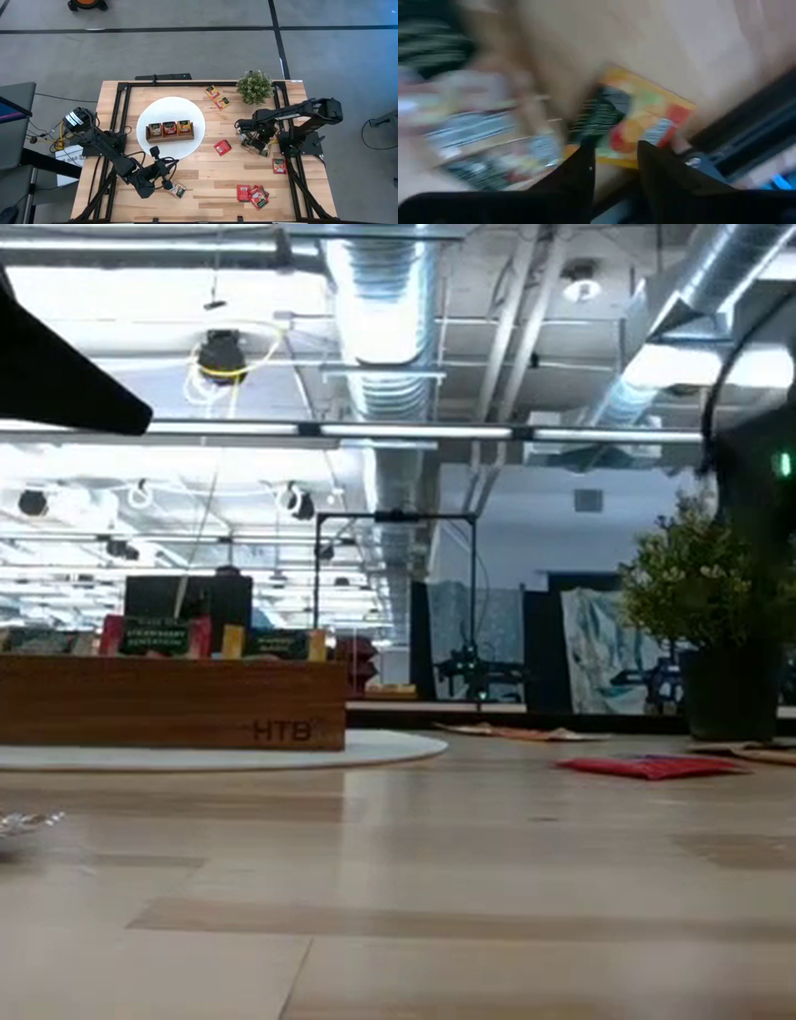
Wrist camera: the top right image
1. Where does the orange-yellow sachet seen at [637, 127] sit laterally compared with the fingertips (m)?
right by 0.015 m
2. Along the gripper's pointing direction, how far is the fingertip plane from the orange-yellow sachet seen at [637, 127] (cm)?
~2.4 cm
